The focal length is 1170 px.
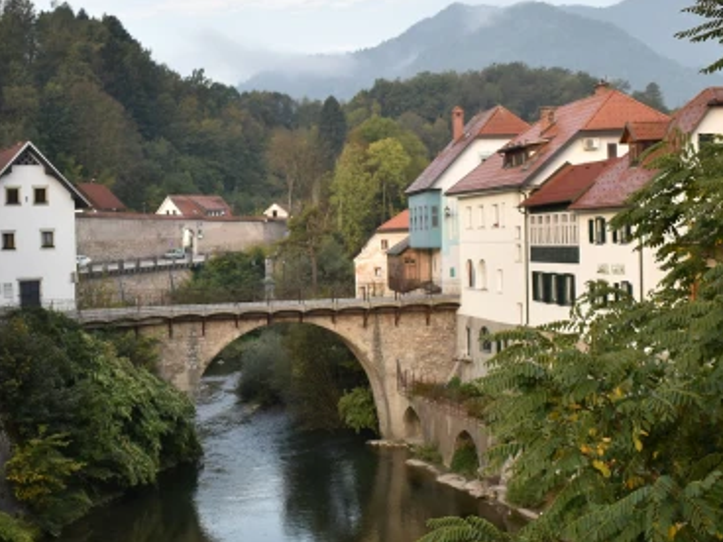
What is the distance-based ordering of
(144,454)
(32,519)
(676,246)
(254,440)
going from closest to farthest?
(676,246), (32,519), (144,454), (254,440)

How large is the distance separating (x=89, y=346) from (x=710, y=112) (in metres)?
19.1

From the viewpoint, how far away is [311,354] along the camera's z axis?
4999 cm

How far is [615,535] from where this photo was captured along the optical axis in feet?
27.9

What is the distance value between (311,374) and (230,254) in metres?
22.8

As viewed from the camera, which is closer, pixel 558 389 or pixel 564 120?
pixel 558 389

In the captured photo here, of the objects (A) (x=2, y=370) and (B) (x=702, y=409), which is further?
(A) (x=2, y=370)

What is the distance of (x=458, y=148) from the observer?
4794 centimetres

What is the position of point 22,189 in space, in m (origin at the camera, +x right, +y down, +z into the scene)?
(-12.21, -2.95, 41.37)

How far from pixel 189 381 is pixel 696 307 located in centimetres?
3333

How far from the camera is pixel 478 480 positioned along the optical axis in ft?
123

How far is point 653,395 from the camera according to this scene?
8.96 metres

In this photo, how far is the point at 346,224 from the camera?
69440 mm

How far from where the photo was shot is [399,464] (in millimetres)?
41406

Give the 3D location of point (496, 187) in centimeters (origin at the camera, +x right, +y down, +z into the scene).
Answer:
(448, -280, 4021)

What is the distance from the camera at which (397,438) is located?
4563cm

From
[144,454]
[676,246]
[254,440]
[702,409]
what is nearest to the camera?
[702,409]

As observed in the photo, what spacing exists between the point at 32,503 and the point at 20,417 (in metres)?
2.58

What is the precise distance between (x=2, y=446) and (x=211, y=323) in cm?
1153

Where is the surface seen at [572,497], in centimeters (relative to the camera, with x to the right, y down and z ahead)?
(159, 173, 911)

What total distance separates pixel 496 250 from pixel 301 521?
12399 mm

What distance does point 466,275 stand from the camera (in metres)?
44.4
